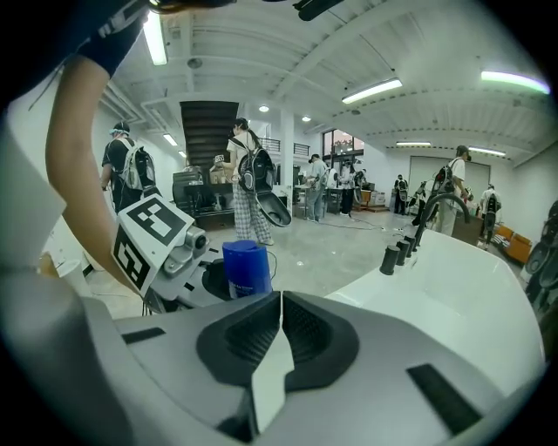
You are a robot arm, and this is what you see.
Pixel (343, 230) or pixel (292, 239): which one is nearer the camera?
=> Pixel (292, 239) is closer.
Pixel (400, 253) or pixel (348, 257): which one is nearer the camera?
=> Pixel (400, 253) is closer.
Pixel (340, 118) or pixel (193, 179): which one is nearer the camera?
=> Pixel (193, 179) is closer.
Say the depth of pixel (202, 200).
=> 7.8 feet or so.
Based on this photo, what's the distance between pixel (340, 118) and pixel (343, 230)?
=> Approximately 10.9 feet.
